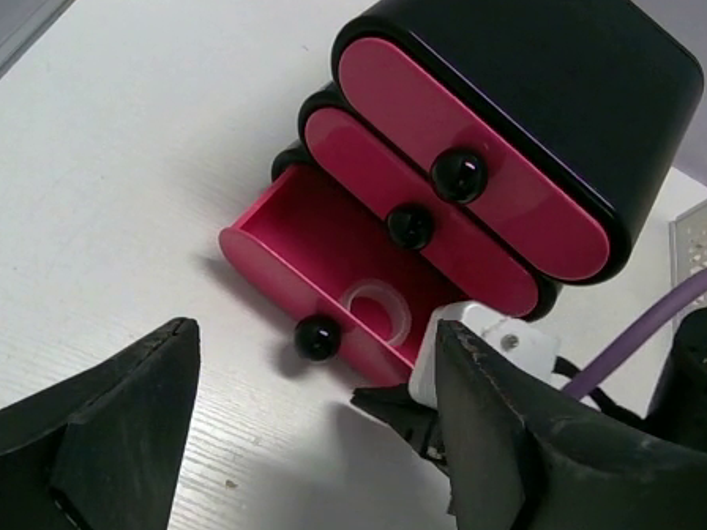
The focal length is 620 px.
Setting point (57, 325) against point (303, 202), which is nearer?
point (57, 325)

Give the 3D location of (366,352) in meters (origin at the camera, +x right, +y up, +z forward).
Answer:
(0.008, -0.054, 0.387)

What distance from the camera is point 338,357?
421mm

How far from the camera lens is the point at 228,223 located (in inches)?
17.15

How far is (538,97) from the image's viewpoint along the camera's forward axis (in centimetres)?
32.8

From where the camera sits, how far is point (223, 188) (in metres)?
0.447

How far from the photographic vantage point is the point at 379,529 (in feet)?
1.247

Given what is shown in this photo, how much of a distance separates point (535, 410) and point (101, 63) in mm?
457

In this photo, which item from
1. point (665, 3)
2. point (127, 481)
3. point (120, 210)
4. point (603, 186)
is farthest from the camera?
point (665, 3)

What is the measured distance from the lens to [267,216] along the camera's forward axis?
42.4 cm

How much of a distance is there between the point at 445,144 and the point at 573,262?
0.094m

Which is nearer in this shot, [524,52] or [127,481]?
[127,481]

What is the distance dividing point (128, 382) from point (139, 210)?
0.334 m

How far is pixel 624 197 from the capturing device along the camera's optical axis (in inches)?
12.60

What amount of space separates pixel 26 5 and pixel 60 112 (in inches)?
4.65

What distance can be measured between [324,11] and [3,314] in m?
0.393

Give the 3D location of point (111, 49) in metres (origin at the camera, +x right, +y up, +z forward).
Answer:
(-0.185, 0.164, 0.464)

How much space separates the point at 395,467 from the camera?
403 mm

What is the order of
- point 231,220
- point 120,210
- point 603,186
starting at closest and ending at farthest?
point 603,186 → point 120,210 → point 231,220

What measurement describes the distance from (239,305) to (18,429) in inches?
13.06

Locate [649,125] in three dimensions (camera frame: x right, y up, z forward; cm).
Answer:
(16.9, 8.0, 35.5)

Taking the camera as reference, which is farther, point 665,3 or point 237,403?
point 665,3

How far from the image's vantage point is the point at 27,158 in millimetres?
398
